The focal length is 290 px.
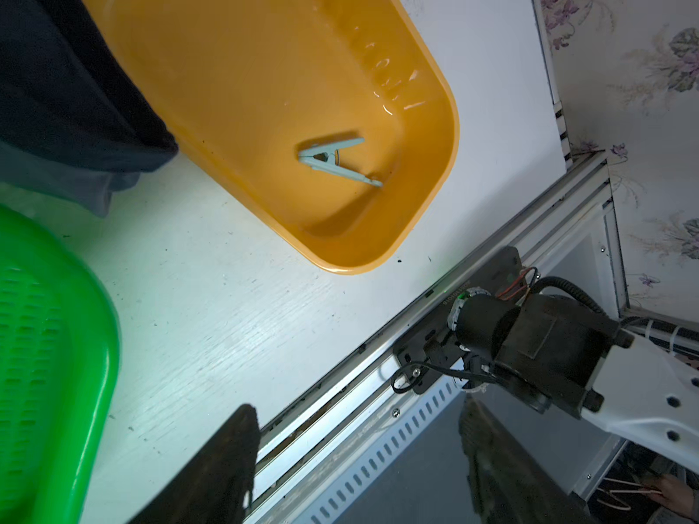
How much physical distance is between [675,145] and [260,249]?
0.52 meters

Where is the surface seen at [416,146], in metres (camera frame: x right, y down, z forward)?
(0.060, -0.097, 0.260)

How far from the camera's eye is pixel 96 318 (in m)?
0.13

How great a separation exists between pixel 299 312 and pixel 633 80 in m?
0.49

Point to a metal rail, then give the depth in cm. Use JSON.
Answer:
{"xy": [360, 391], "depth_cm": 31.0}

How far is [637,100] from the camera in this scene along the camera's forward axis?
1.175 ft

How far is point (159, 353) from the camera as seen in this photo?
231 mm

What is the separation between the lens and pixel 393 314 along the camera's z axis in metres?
0.32

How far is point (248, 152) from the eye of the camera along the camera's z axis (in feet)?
0.76

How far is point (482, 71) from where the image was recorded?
314 mm

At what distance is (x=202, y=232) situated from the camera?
0.23 m

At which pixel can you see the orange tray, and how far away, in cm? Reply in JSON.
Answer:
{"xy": [430, 181], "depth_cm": 23.5}

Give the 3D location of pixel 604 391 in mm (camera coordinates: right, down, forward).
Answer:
(180, 85, 199)

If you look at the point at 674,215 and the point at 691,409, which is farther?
the point at 674,215

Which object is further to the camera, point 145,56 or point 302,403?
point 302,403

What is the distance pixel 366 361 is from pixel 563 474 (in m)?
0.47

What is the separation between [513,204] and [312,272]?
0.27 meters

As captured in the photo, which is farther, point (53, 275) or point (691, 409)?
point (691, 409)

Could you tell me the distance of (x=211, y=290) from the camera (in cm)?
24.0

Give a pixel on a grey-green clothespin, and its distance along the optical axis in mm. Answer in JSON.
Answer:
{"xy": [331, 163], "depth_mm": 248}
